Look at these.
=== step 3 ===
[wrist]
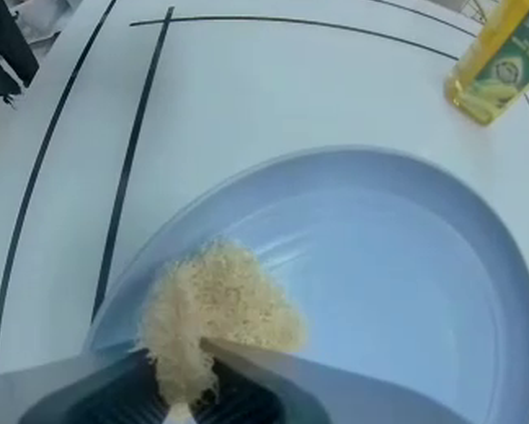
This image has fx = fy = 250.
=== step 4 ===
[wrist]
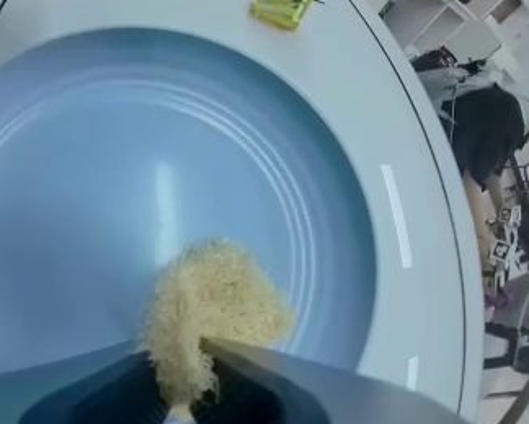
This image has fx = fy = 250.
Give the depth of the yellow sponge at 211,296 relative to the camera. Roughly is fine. Its depth is about 109 mm.
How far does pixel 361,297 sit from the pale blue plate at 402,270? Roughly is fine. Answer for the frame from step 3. About 28 mm apart.
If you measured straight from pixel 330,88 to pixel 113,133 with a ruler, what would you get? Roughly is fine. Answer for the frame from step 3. Roughly 159 mm in a straight line.
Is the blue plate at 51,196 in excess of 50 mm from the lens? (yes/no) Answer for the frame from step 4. yes
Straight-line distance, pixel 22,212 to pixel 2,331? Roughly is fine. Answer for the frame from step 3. It comes to 85 mm.
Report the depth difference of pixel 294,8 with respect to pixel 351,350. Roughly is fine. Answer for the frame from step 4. That's about 68 mm.
